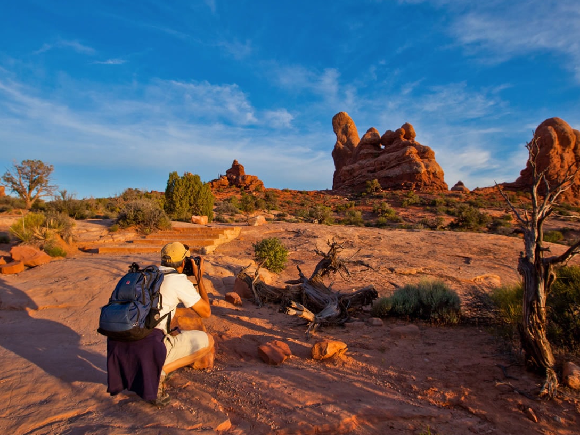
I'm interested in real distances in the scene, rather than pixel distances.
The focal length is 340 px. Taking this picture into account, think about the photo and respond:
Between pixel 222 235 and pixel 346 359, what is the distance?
964 centimetres

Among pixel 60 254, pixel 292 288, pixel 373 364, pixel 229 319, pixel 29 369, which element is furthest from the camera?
pixel 60 254

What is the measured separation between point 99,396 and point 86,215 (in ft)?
57.1

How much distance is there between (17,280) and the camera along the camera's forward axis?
7161 millimetres

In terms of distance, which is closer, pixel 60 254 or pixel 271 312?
pixel 271 312

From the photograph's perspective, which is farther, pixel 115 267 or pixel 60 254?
pixel 60 254

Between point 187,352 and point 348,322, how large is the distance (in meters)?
3.60

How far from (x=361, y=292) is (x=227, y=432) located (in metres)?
4.46

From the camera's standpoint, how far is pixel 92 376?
3606 mm

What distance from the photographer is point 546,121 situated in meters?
42.8

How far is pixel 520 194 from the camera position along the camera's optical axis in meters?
40.9

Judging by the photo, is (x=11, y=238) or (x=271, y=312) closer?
(x=271, y=312)

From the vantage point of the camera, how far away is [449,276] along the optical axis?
964cm

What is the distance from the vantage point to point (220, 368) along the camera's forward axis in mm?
4250

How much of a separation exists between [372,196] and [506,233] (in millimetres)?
21774

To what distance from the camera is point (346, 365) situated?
15.1ft

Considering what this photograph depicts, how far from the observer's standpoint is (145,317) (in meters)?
2.76

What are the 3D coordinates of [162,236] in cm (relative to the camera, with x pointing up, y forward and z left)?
(-77, 1349, 513)

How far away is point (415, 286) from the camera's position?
7305 millimetres

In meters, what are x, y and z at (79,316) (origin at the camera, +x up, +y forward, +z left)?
(-1.66, 5.63, 3.55)

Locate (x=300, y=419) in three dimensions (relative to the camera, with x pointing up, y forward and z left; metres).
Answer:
(-1.80, 3.10, -0.08)

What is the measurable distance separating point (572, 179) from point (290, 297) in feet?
16.3

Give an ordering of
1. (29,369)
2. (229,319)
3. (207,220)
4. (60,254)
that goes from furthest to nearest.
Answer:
1. (207,220)
2. (60,254)
3. (229,319)
4. (29,369)
